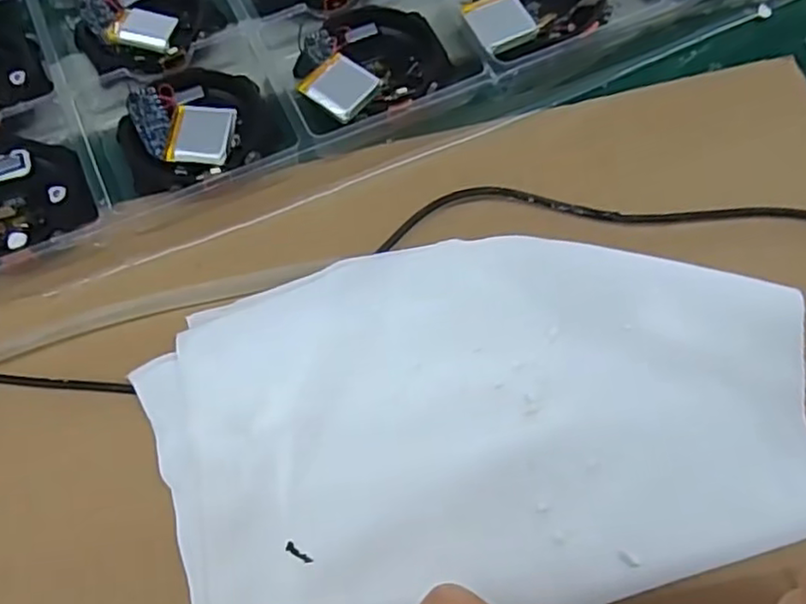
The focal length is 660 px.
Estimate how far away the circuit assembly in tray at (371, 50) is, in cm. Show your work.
Edges: (296, 88), (436, 35)
Actual span ~ 5.5 cm
Span in the image = sqrt((436 - 296)**2 + (88 - 35)**2) = 150 px
Depth = focal length * actual span / span in the image = 660 * 5.5 / 150 = 24.2 cm
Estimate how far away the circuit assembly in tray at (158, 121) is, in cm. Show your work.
Edges: (122, 152), (264, 99)
Actual span ~ 5.4 cm
Span in the image = sqrt((264 - 122)**2 + (152 - 99)**2) = 152 px
Depth = focal length * actual span / span in the image = 660 * 5.4 / 152 = 23.4 cm
